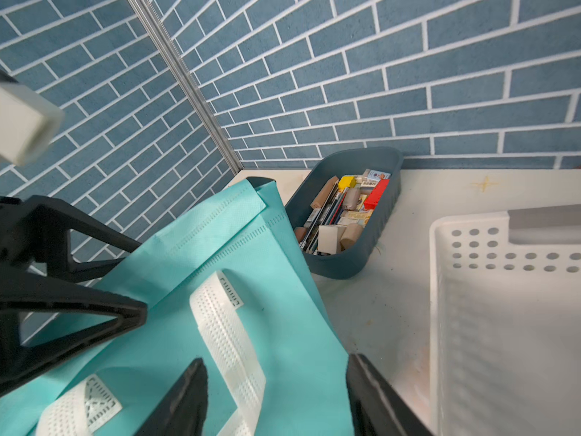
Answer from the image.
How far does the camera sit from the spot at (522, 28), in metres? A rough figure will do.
0.32 metres
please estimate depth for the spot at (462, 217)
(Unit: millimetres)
274 millimetres
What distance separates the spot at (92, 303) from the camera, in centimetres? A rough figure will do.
12 centimetres
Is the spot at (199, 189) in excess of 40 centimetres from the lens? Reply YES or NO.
YES
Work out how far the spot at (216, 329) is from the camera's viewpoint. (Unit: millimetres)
145 millimetres
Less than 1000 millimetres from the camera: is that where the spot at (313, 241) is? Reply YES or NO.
YES
